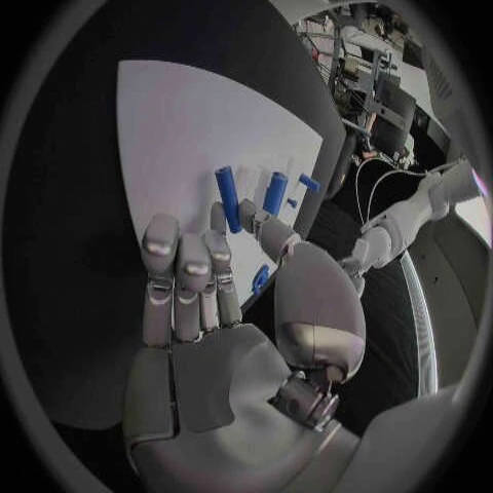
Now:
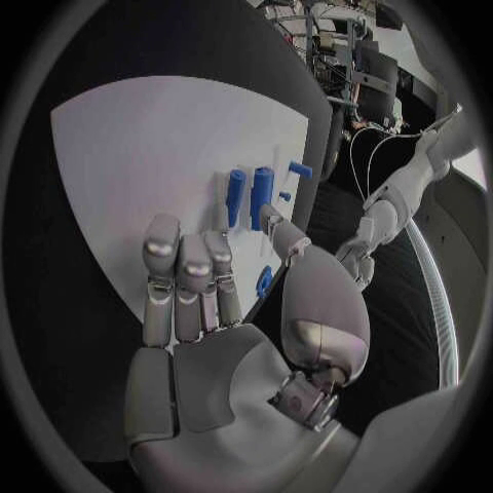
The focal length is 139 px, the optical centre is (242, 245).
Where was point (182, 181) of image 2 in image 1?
[213, 166]
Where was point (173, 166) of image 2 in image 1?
[208, 152]
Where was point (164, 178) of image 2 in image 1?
[200, 160]
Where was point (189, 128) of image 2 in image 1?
[227, 124]
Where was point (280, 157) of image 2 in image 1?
[293, 168]
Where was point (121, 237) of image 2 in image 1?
[154, 200]
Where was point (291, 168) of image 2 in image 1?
[300, 180]
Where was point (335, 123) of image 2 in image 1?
[347, 147]
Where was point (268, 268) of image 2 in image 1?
[265, 267]
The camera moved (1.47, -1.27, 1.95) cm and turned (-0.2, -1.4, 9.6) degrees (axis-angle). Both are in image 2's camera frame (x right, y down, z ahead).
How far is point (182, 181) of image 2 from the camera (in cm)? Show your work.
In image 1: (213, 166)
Lens distortion: too large to triangulate
Depth by eye ≈ 10.0 cm
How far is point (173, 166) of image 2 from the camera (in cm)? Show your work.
In image 1: (208, 152)
Lens distortion: too large to triangulate
Depth by eye ≈ 8.9 cm
